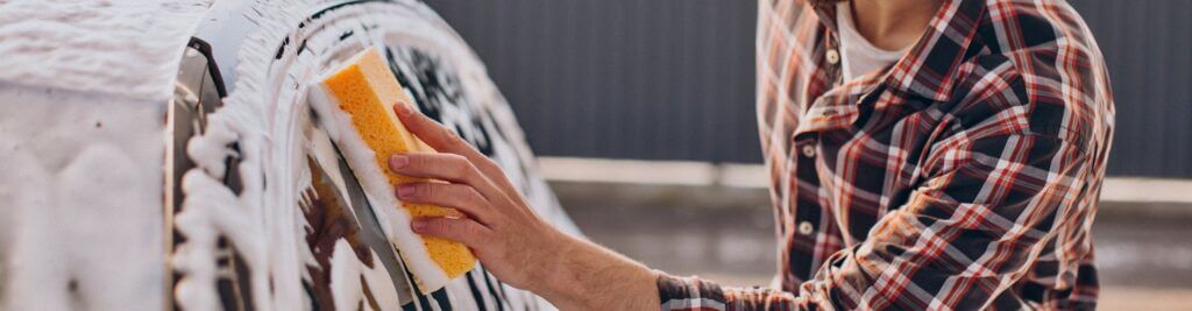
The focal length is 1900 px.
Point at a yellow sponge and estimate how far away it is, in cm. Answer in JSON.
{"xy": [389, 139], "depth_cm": 138.3}
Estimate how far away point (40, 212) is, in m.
1.156
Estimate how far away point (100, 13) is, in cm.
126.6
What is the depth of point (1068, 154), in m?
1.762
